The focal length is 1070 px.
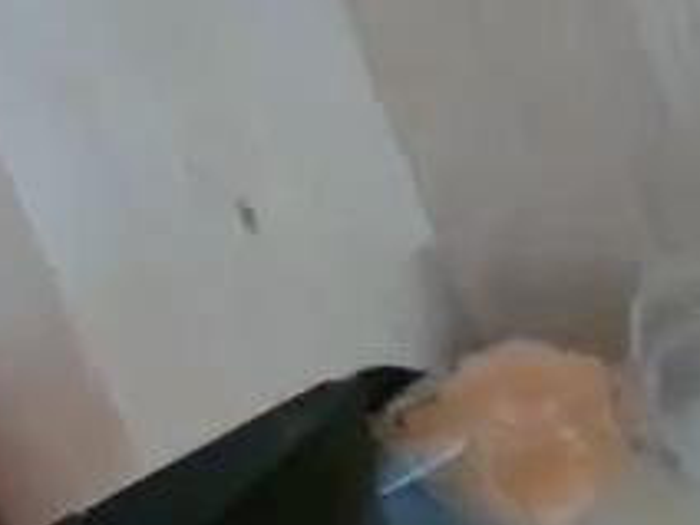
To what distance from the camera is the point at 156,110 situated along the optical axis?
206mm

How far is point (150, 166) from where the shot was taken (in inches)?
8.31

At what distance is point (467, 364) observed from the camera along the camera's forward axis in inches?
6.17

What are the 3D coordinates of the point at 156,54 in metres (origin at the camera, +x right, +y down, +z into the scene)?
(-0.033, -0.037, 0.201)

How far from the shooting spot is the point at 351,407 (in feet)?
0.347

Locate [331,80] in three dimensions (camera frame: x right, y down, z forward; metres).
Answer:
(-0.002, -0.030, 0.182)

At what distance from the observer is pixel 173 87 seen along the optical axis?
0.202 m

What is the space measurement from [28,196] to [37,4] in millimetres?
40

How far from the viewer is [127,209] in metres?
0.218

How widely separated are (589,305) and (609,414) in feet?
0.085

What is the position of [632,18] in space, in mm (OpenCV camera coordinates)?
(40, -35, 149)

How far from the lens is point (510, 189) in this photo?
0.170m

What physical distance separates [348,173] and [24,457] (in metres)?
0.119

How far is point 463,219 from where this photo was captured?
6.95 inches

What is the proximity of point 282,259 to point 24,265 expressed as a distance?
0.216ft

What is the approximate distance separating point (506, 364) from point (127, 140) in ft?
0.309

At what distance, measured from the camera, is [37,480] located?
262 millimetres
